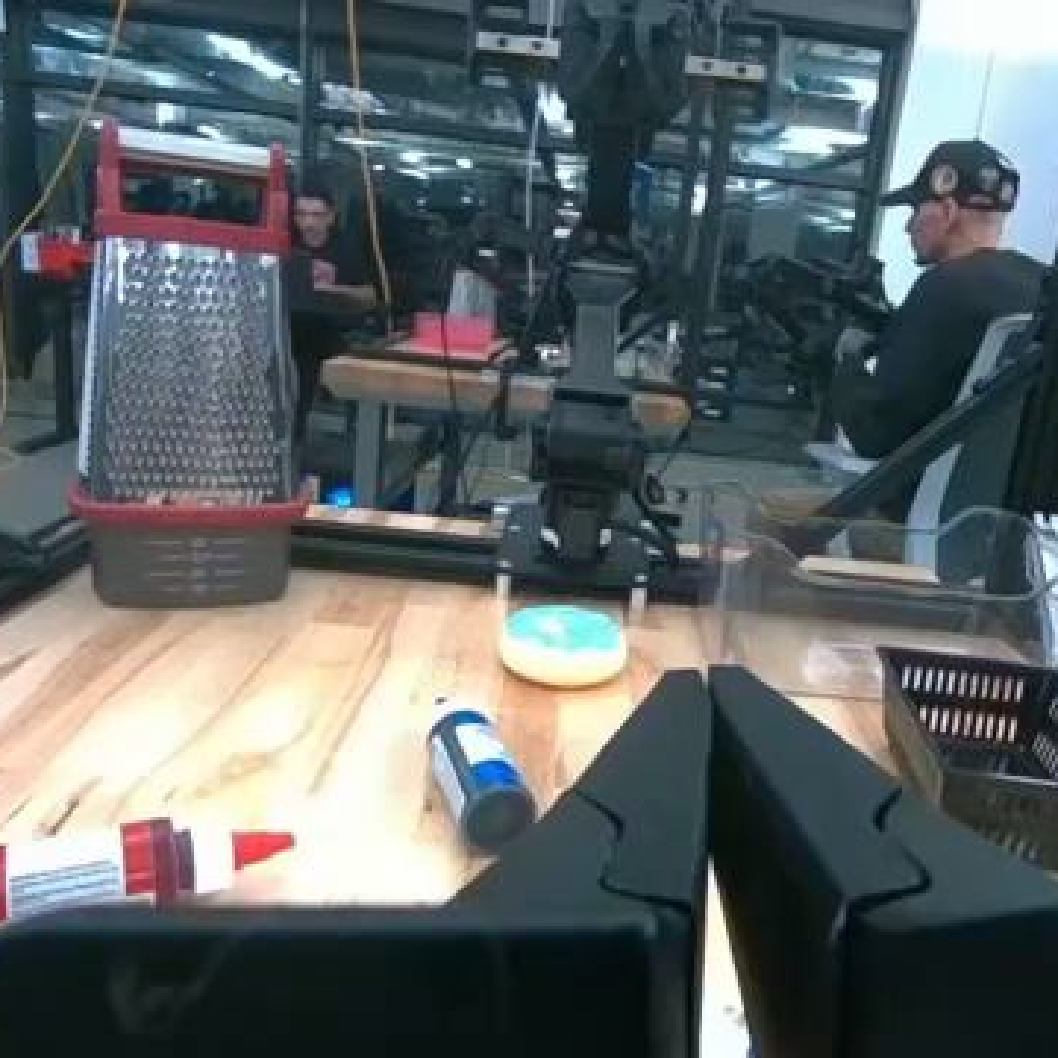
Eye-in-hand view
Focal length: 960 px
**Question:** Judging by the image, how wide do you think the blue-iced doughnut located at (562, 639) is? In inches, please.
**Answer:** 3.2

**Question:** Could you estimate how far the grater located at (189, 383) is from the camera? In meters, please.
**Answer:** 0.621

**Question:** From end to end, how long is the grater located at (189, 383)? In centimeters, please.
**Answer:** 30.6

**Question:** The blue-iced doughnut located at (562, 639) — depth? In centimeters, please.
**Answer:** 61.0

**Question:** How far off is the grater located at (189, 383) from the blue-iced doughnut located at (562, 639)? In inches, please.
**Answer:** 11.7

